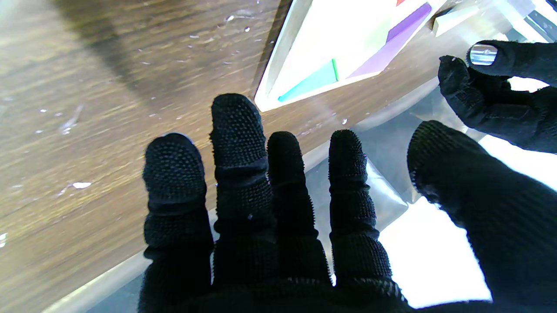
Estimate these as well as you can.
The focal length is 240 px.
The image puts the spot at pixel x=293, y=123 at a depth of 26.9 centimetres.
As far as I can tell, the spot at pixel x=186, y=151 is 6.9 centimetres from the camera.
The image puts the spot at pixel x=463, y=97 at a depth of 18.5 centimetres.
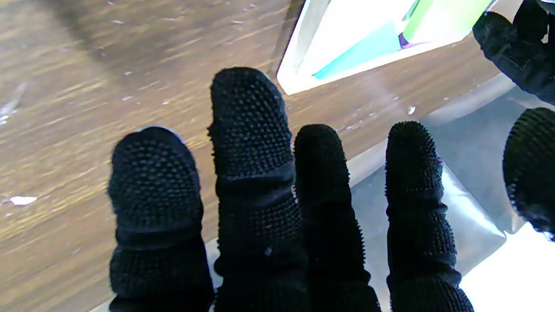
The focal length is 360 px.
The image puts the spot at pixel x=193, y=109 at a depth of 16.4 centimetres.
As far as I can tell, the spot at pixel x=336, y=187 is 10.8 centimetres from the camera.
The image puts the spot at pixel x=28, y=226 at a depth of 17.4 centimetres.
